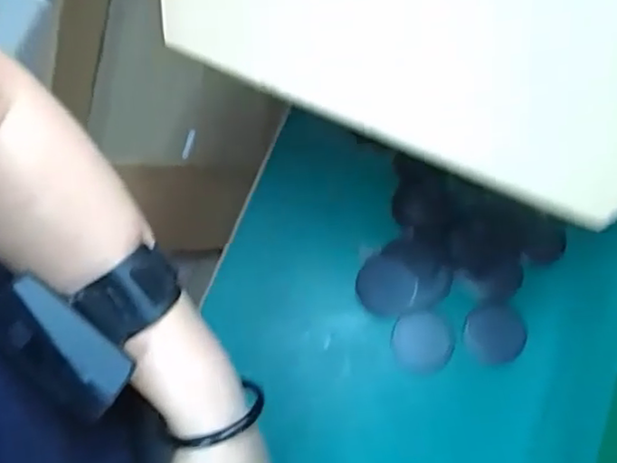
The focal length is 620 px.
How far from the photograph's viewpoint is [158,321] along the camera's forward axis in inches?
12.73

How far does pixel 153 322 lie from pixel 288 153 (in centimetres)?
27.8

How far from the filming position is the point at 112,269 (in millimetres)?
307

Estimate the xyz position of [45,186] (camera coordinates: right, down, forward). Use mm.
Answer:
(-125, -21, 295)

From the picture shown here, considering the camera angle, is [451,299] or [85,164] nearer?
[85,164]

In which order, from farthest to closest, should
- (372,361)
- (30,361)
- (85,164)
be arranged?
(372,361)
(85,164)
(30,361)

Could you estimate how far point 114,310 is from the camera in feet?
1.01

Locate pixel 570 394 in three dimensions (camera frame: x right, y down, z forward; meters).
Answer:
(0.219, 0.136, 0.517)

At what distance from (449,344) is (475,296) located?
0.159 ft

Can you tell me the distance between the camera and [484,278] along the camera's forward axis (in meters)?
0.54

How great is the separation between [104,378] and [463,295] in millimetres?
339

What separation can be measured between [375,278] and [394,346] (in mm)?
60

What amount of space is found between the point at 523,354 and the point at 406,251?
0.13 metres

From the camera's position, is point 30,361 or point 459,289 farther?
point 459,289

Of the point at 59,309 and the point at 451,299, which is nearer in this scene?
the point at 59,309

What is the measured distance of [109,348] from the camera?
11.63 inches

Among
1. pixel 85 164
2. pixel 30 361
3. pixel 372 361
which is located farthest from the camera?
pixel 372 361

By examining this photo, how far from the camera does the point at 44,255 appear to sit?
0.29m

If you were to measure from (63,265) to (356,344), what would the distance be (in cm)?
29.5

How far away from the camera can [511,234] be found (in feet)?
1.78

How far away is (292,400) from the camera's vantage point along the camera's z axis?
0.53 m

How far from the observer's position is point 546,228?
21.26 inches

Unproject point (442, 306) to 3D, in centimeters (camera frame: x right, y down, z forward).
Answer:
(11.6, 6.4, 53.3)
